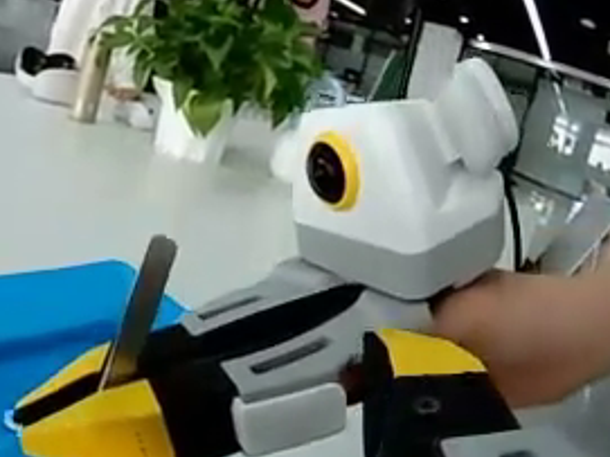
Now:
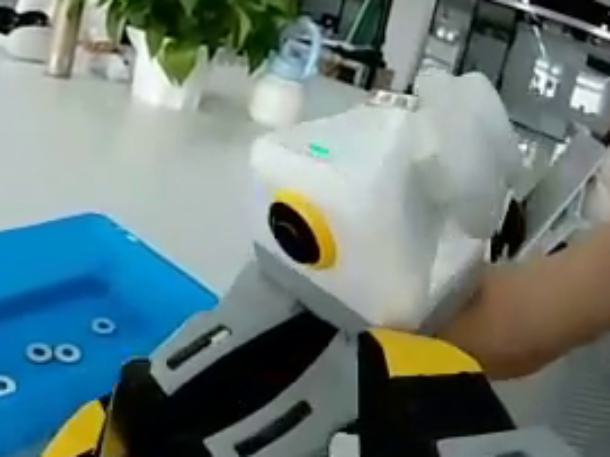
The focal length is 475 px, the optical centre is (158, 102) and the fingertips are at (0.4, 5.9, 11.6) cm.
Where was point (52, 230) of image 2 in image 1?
[75, 274]
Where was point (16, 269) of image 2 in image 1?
[39, 309]
